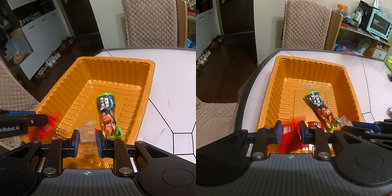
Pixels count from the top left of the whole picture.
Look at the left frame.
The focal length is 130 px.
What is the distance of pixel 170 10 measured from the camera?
688 mm

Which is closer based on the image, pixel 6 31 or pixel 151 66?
pixel 151 66

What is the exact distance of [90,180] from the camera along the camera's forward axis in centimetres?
4.9

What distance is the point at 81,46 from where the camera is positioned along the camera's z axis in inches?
96.10

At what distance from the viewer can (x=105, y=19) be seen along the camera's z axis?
1.127 metres

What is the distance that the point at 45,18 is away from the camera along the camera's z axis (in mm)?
2034

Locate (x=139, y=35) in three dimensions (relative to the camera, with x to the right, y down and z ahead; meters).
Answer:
(0.349, -0.507, 0.927)

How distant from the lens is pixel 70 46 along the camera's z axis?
2.612m

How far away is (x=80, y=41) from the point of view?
263.9 cm

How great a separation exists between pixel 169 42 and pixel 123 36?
51.2cm

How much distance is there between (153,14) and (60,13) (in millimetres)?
2439

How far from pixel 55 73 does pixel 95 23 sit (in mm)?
1500

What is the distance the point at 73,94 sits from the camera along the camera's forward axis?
0.338 m

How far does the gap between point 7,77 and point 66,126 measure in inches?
26.64

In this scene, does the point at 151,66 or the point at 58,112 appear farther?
the point at 58,112

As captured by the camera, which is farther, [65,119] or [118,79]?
[118,79]

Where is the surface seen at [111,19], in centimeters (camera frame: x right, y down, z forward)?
(14.8, -78.5, 110.6)
